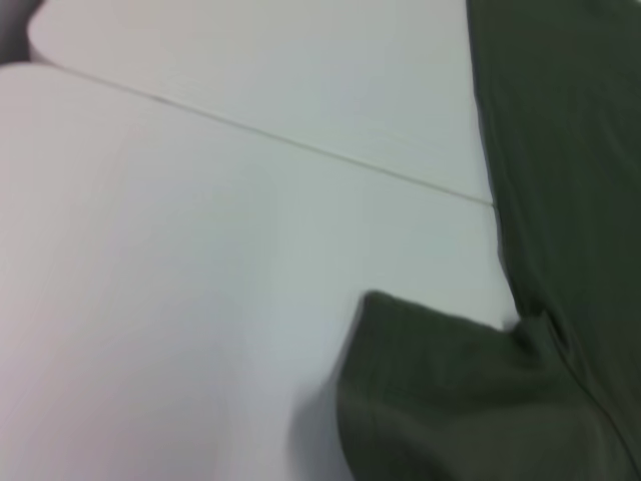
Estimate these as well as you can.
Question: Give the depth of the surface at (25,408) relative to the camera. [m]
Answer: About 0.218 metres from the camera.

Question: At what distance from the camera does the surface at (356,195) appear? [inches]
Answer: Roughly 13.1 inches from the viewpoint.

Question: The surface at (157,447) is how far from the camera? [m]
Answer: The camera is 0.224 metres from the surface at (157,447).

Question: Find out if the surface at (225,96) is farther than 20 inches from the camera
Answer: Nope

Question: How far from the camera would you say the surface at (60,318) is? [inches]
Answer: Estimated at 9.5 inches.

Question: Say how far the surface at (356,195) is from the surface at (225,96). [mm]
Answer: roughly 95 millimetres

